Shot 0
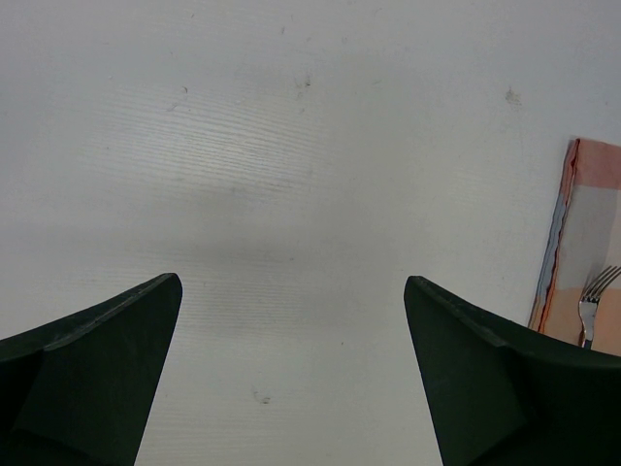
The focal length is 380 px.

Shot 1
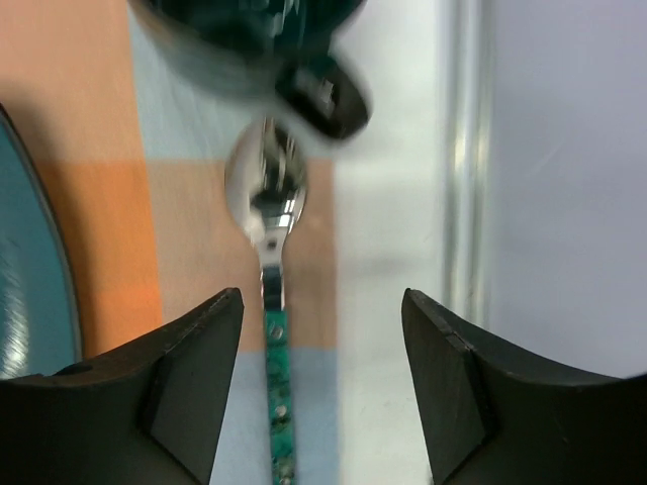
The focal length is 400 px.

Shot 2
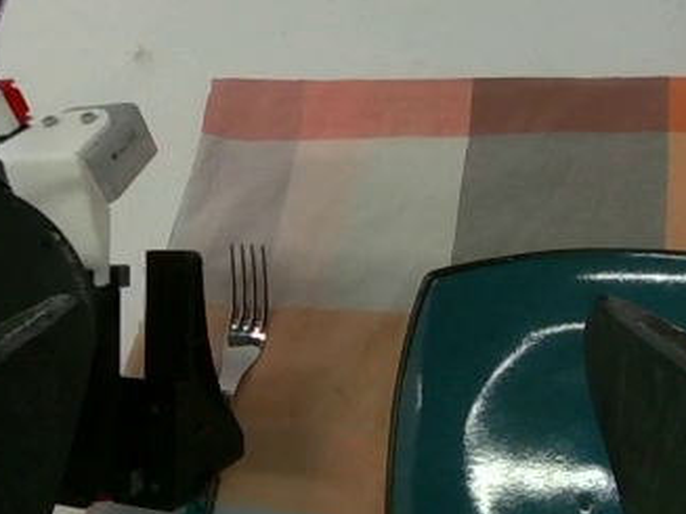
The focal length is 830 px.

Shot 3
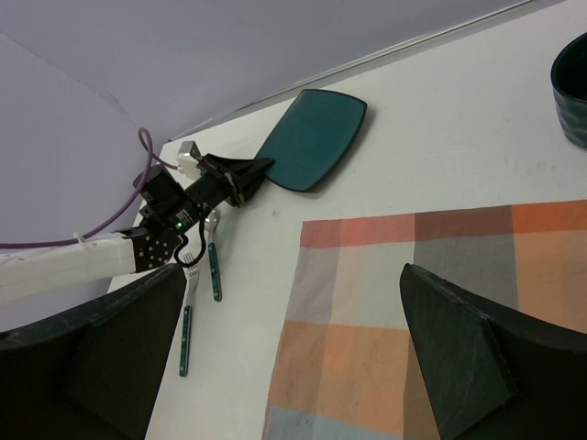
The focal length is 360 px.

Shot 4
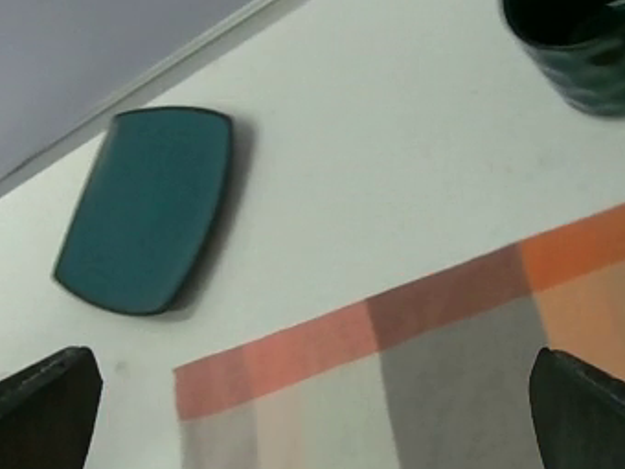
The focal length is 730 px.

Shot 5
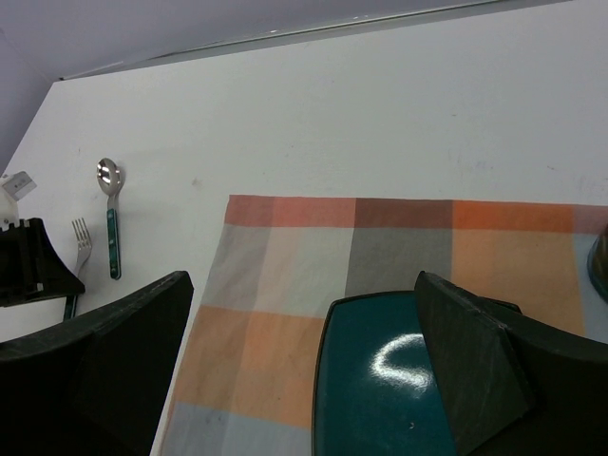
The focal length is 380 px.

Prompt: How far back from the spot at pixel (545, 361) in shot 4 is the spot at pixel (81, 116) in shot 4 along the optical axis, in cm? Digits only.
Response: 63.7

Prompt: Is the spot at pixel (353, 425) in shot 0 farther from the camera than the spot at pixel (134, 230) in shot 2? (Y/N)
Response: N

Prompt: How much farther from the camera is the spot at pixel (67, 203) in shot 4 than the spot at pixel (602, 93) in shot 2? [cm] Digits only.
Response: 29.0

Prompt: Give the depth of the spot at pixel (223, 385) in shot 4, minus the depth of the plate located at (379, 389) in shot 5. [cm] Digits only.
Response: 19.1

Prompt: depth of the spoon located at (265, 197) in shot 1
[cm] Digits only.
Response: 21.1

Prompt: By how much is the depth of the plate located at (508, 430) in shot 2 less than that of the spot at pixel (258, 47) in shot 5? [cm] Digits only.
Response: 26.4

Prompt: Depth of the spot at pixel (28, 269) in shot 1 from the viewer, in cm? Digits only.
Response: 17.4

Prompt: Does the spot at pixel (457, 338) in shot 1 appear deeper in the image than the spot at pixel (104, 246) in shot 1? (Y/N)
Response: N

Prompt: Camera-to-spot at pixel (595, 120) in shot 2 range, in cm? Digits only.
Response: 43.1

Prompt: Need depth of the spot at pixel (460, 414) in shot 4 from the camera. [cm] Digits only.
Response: 40.4

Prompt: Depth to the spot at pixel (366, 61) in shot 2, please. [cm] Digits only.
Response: 49.7

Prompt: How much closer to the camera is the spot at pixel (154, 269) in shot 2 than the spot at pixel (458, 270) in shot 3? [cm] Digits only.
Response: 5.6

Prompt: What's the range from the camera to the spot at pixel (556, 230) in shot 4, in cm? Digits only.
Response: 41.0

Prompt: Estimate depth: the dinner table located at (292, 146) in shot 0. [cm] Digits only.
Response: 30.9

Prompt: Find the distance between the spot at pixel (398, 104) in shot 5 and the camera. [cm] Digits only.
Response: 47.4

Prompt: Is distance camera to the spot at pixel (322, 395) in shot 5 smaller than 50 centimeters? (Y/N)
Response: Y

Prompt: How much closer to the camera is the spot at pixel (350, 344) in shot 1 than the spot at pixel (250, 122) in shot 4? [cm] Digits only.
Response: 36.5

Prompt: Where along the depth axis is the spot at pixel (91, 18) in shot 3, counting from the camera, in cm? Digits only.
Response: 68.1

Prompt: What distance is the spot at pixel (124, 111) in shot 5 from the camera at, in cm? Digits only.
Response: 67.4

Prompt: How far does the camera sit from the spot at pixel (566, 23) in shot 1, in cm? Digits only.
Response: 21.6

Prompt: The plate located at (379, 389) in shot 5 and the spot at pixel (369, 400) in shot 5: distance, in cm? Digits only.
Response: 1.3

